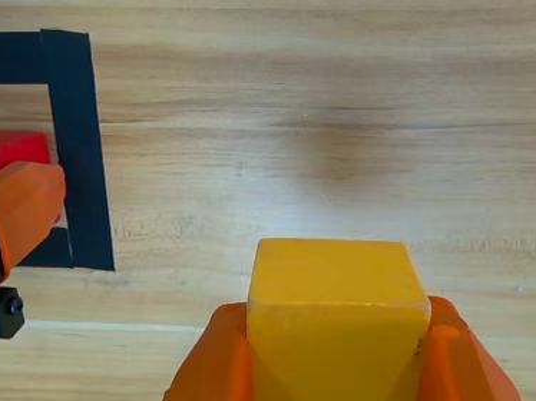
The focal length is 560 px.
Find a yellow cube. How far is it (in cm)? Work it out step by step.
Position in the image: (338, 310)
Opposite edges: (251, 345), (422, 345)
Size in pixels = 422 − 251 = 171 px
Actual size ≈ 3.8 cm
Depth = focal length × actual size / size in pixels = 560 × 3.8 / 171 = 12.4 cm
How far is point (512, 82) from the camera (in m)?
0.22
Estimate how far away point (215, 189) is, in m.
0.25
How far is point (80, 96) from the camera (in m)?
0.23
